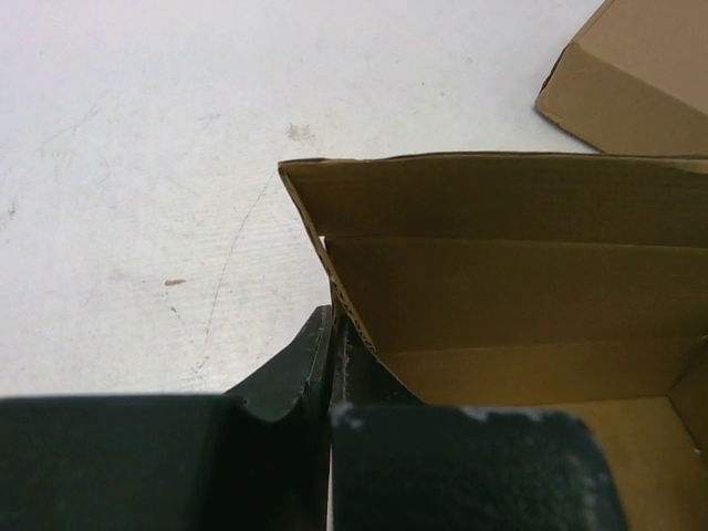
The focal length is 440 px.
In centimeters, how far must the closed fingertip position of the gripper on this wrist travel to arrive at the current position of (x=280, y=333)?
10.8

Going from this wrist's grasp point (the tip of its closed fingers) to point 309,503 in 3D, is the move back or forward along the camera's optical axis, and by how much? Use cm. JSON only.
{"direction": "back", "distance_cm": 7.9}

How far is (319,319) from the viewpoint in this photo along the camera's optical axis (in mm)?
132

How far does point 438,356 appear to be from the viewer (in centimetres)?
21.3

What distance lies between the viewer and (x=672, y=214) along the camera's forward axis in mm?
135

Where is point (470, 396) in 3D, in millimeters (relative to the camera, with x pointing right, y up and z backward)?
(63, -67, -230)

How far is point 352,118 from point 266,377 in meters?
0.251

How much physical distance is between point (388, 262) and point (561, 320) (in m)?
0.091

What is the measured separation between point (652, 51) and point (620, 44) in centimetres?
1.8

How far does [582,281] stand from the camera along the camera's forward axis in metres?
0.166

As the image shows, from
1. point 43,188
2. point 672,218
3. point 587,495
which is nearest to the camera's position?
point 587,495

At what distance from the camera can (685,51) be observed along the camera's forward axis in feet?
0.822

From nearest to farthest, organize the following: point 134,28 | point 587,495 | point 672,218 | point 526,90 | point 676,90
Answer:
1. point 587,495
2. point 672,218
3. point 676,90
4. point 526,90
5. point 134,28

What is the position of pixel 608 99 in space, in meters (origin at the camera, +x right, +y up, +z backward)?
(0.157, 0.104, -0.262)

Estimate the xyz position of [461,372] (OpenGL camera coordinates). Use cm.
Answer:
(5.6, -5.1, -22.0)

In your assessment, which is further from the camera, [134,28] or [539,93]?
[134,28]

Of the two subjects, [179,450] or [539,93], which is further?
[539,93]

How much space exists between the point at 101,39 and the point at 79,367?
25.2 cm

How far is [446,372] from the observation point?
0.220 metres

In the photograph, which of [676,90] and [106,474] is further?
[676,90]

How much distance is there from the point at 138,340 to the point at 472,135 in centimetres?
25.0

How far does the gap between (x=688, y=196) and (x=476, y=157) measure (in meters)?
0.070

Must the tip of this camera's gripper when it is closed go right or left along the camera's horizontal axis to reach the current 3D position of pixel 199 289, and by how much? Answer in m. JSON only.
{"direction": "left", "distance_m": 0.086}

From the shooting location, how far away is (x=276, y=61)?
1.057 feet

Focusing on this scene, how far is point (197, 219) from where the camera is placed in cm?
27.6

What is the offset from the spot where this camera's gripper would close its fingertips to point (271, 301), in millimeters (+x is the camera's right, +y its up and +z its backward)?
(-42, -1, -107)

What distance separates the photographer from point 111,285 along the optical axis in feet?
0.855
